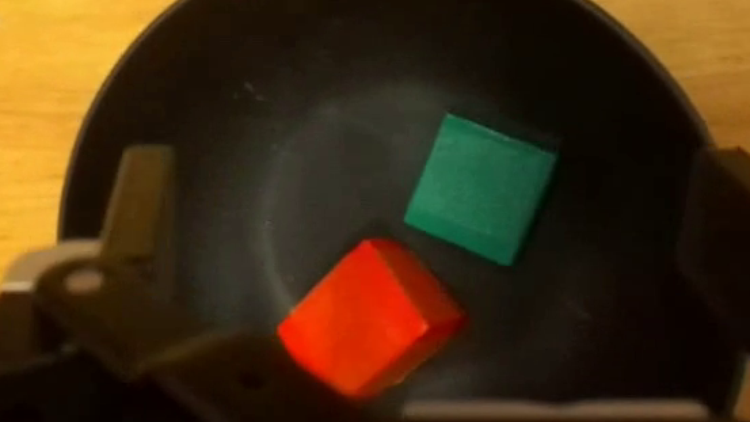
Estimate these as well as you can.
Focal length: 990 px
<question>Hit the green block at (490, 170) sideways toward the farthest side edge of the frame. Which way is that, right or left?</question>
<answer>left</answer>
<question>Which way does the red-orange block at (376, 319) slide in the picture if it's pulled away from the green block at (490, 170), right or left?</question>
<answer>left</answer>
